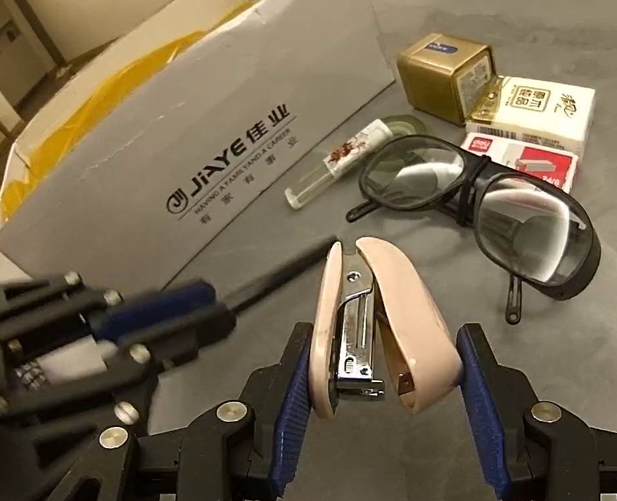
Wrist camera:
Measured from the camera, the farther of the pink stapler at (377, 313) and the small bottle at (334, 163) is the small bottle.
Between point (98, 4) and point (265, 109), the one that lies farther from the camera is point (98, 4).
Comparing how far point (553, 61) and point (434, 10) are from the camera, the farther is point (434, 10).
